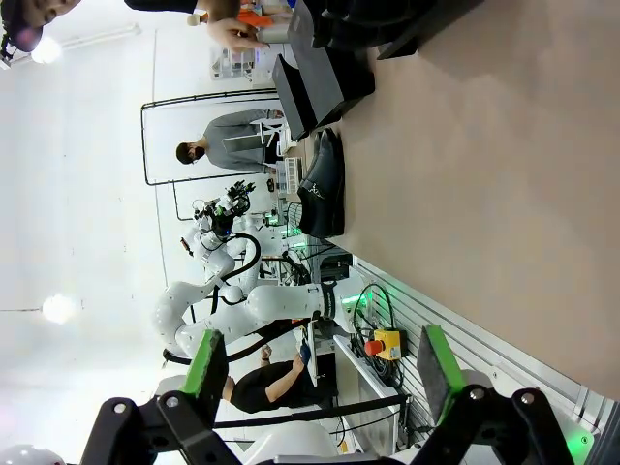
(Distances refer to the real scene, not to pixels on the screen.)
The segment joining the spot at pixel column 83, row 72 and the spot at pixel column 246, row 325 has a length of 200.3 inches.
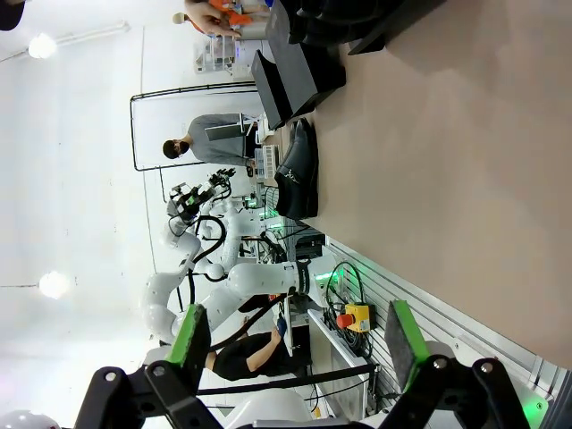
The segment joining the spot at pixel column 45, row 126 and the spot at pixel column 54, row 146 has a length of 15.7 inches.
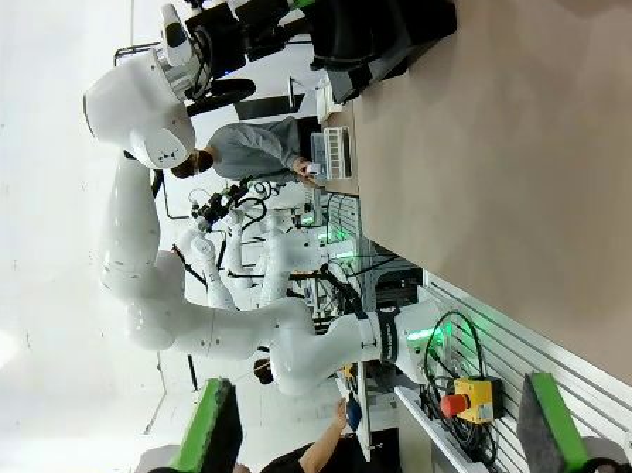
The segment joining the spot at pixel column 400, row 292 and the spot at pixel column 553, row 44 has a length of 71.8 inches.
